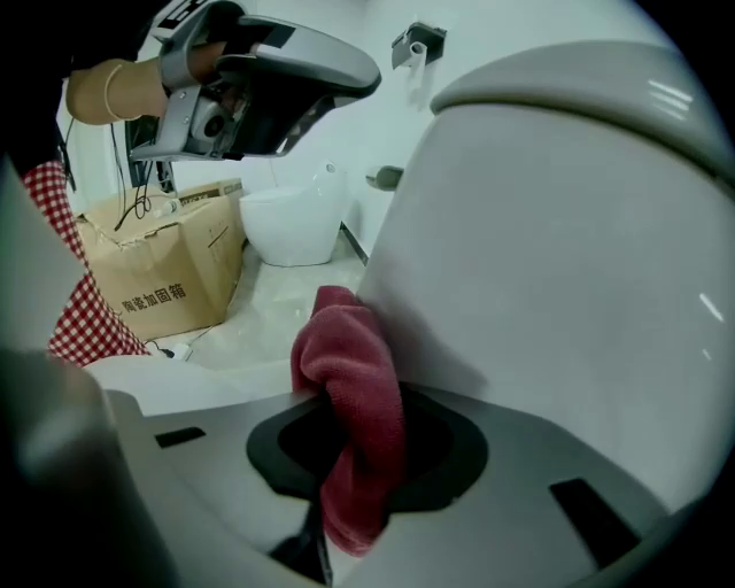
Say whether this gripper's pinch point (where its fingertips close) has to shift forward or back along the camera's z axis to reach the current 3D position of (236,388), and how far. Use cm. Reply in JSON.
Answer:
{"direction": "forward", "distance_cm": 35.5}

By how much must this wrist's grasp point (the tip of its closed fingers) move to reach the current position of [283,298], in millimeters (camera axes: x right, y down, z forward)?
(-433, -40, 718)

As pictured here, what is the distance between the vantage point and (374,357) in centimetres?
8.6

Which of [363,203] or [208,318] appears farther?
[363,203]

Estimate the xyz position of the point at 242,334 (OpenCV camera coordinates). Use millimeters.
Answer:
(-537, 166, 628)

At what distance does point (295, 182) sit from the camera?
1.25 m

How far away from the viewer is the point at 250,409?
0.06m

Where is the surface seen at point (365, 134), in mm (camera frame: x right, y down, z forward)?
(-24, -908, 773)

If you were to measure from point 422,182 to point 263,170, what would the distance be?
1.69 metres

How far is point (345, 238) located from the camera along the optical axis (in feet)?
4.75

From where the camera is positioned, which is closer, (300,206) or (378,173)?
(378,173)

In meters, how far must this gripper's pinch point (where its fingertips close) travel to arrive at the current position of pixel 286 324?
0.70

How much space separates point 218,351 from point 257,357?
0.18 m

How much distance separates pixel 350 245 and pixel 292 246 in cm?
51.7

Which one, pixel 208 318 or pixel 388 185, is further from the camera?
pixel 208 318

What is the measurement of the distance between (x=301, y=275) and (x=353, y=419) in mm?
1010

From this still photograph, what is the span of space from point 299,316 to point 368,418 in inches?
29.41

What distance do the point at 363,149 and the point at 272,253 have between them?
0.83m

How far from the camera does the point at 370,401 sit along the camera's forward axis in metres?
0.07

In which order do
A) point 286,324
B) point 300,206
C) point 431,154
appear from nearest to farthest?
point 431,154
point 286,324
point 300,206

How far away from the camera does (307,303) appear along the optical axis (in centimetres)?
81.2

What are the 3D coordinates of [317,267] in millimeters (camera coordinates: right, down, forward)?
(-332, -180, 1063)

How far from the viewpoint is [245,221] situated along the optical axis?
827mm

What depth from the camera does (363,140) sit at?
0.81 m

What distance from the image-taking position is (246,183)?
1.13 metres

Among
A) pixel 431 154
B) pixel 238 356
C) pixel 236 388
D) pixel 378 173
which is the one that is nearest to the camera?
pixel 431 154

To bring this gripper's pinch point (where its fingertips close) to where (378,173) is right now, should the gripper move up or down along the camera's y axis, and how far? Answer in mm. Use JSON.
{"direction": "up", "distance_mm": 128}
